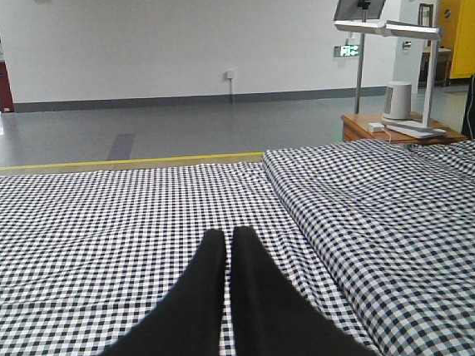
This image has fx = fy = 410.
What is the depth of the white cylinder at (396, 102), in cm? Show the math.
Real size ≈ 18.5 cm
Edges: (396, 120), (398, 81)
Apparent size = √((398 - 396)² + (120 - 81)²) = 39 px
Distance from the camera = focal length × real size / apparent size = 410 × 18.5 / 39 = 194.5 cm
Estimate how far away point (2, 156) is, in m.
3.276
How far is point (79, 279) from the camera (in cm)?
88.7
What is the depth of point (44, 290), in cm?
85.7
